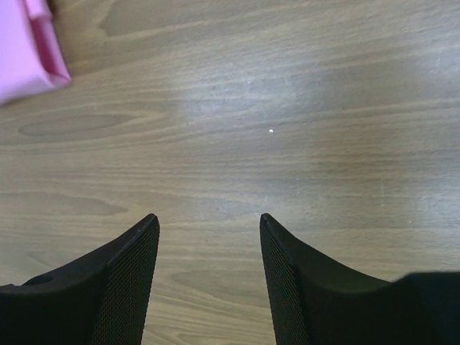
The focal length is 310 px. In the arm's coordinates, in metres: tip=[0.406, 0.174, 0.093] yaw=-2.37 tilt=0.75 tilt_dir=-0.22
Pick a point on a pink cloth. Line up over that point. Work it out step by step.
Pink cloth: pixel (13, 54)
Going straight down, the gripper lands at: (261, 181)
Offset right in the picture ≈ -0.202 m
Offset up in the picture ≈ 0.092 m
Picture right, in the arm's axes = (cos(yaw), sin(yaw)) = (cos(-2.37), sin(-2.37)) = (-0.717, -0.697)
Picture up, in the arm's axes = (-sin(yaw), cos(yaw)) = (0.697, -0.717)
Move = offset right × picture right + offset up × picture up = -0.202 × (-0.717, -0.697) + 0.092 × (0.697, -0.717) = (0.209, 0.075) m
Target = tip + move = (0.406, 0.174) + (0.209, 0.075) = (0.615, 0.249) m
Distance to move = √(0.209² + 0.075²) = 0.222 m
Lined up to begin with (within 0.02 m)? 0.222 ≥ 0.02, so no
